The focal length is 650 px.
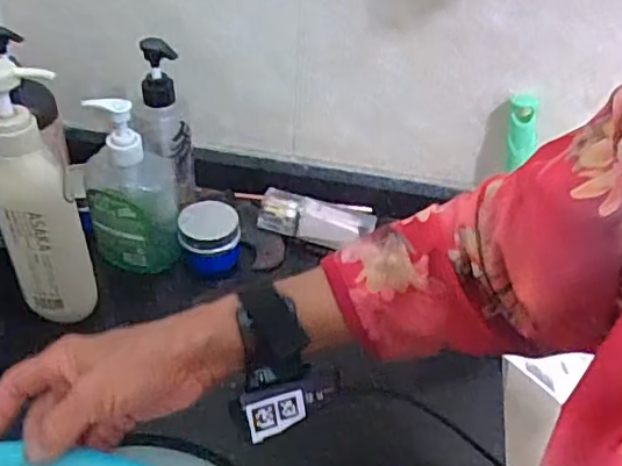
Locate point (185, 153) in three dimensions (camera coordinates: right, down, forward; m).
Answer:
(-0.124, -0.078, 0.642)

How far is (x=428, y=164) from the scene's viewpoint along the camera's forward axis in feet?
2.27

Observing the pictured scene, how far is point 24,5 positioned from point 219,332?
41.3 cm

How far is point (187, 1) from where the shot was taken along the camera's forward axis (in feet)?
2.02

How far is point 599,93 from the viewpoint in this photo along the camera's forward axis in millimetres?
592

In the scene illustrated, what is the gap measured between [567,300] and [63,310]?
42.8 cm

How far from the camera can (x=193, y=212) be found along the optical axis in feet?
2.06

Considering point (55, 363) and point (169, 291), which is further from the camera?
point (169, 291)

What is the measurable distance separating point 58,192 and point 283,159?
0.28 meters

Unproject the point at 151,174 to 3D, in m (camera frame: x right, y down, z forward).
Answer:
(-0.147, -0.054, 0.599)

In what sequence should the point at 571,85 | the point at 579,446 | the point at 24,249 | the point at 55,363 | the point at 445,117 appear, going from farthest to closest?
1. the point at 445,117
2. the point at 571,85
3. the point at 24,249
4. the point at 55,363
5. the point at 579,446

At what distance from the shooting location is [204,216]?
0.63m

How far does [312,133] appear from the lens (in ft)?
2.26

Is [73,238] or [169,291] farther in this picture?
[169,291]

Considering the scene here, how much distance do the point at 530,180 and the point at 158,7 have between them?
423 mm

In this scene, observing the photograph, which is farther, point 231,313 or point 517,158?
point 517,158

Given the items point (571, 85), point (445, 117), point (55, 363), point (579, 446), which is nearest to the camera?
point (579, 446)

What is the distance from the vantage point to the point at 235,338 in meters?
0.40

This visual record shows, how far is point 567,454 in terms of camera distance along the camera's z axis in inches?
12.15

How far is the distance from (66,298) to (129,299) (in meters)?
0.08

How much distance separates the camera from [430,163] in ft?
2.26

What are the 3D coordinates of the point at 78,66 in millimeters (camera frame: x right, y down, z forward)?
(-242, -173, 676)

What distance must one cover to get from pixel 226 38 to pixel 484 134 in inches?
10.96
